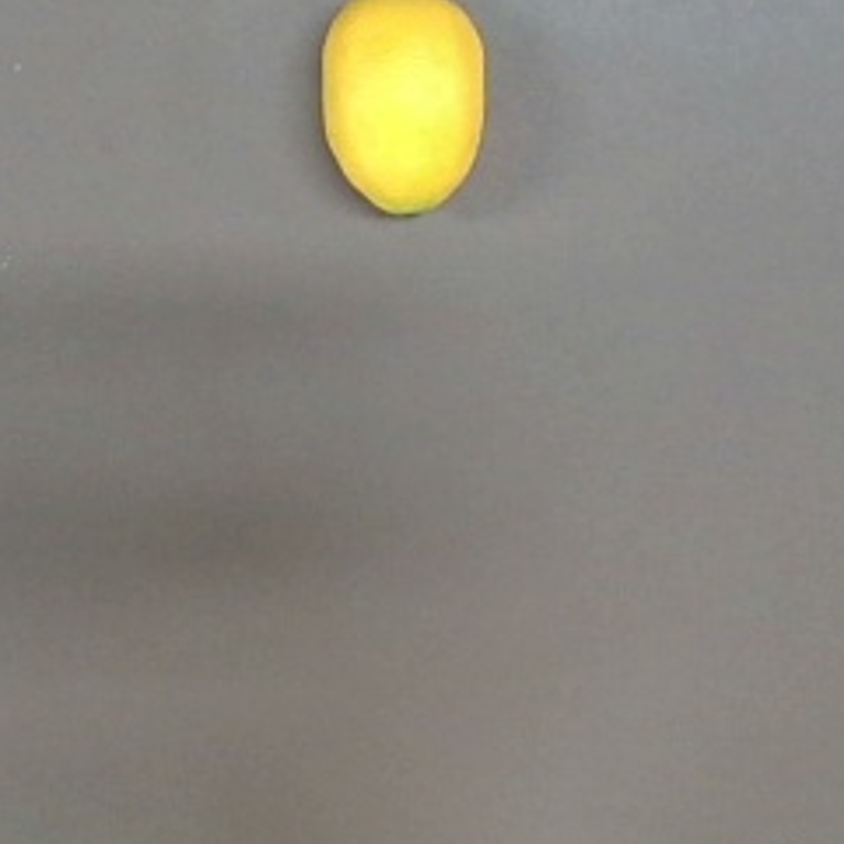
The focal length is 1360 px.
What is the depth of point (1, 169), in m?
0.566
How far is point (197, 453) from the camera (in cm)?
59.2
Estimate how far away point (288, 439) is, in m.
0.590
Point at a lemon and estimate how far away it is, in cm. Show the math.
Pixel: (400, 57)
Edge pixels: (323, 94), (481, 94)
Size in pixels = 481 − 323 = 158 px
Real size ≈ 6.0 cm
Distance from the camera = focal length × real size / size in pixels = 1360 × 6.0 / 158 = 51.6 cm
